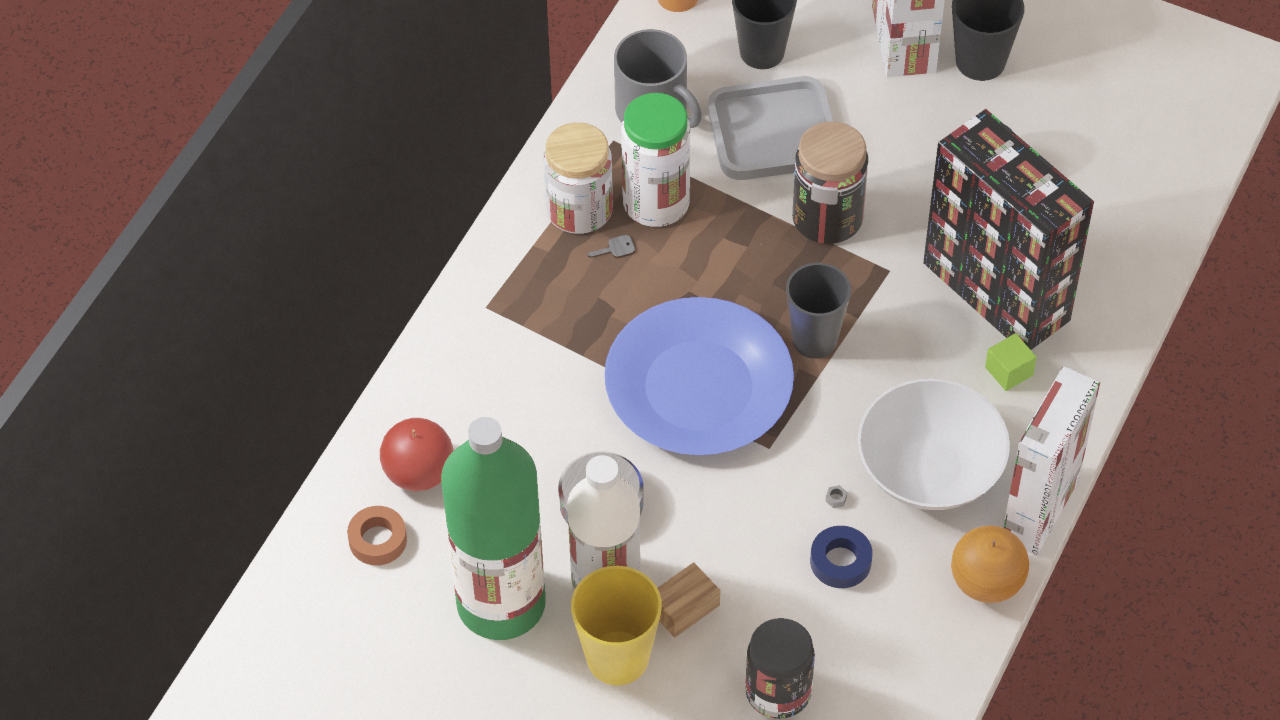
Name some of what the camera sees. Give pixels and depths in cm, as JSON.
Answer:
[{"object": "plate", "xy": [699, 376], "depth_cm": 306.2}, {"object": "jar", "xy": [830, 182], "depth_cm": 306.9}]

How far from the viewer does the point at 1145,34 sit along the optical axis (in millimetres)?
3317

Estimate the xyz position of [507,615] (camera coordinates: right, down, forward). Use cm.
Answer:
(-12.7, 24.6, 285.8)

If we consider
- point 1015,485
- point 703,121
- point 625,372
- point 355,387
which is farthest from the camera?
point 355,387

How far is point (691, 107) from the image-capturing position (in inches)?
125.39

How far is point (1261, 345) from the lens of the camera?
4195mm

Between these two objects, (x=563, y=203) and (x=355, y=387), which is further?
(x=355, y=387)

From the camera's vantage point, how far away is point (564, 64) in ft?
14.729

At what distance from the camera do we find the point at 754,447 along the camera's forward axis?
3.018 meters

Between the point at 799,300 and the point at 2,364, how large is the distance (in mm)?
1554

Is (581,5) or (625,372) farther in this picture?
(581,5)

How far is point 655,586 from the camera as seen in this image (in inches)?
110.60

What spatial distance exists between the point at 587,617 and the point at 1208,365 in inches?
62.66

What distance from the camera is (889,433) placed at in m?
3.010

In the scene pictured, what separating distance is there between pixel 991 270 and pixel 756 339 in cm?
25.2

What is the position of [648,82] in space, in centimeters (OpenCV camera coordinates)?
(0.9, -30.6, 327.9)

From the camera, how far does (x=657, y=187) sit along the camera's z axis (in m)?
3.109

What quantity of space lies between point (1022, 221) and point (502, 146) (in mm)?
1185
